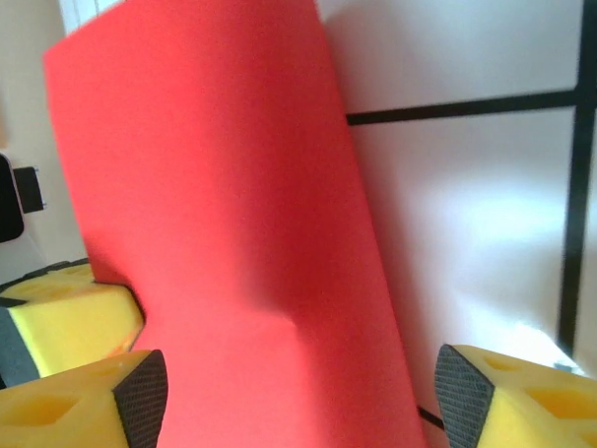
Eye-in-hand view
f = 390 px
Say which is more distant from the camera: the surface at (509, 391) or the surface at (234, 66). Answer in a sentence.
Between the surface at (234, 66) and the surface at (509, 391), the one that lies farther from the camera is the surface at (234, 66).
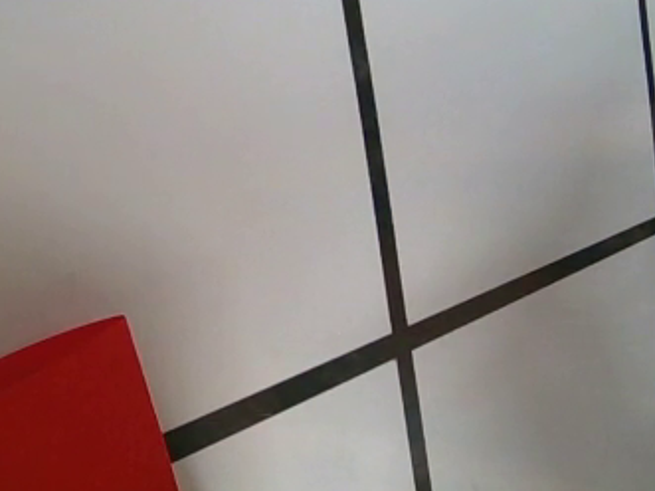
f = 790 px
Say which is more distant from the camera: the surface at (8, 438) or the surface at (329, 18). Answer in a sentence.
Between the surface at (329, 18) and the surface at (8, 438), the one that lies farther from the camera is the surface at (329, 18).
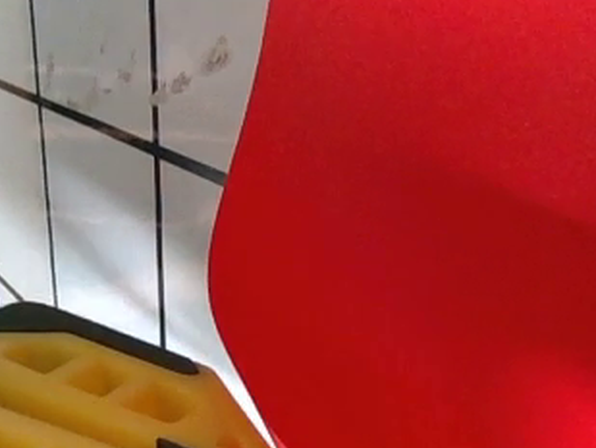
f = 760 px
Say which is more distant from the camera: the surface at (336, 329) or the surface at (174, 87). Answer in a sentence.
Between the surface at (174, 87) and the surface at (336, 329), the one that lies farther from the camera is the surface at (174, 87).
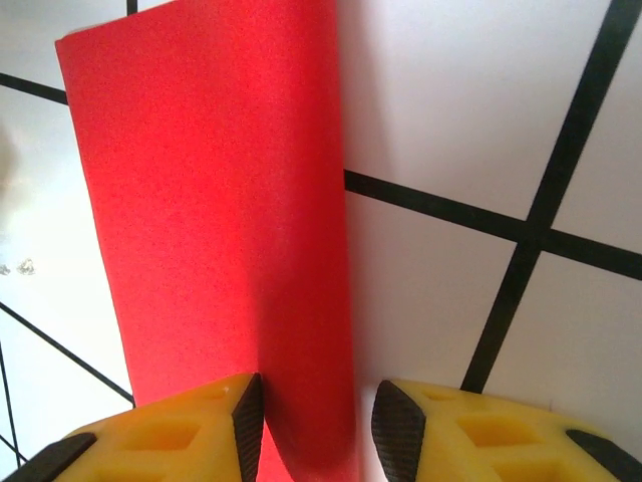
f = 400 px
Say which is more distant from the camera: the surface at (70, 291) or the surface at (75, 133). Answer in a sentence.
Between the surface at (75, 133) and the surface at (70, 291), the one that lies farther from the camera is the surface at (70, 291).
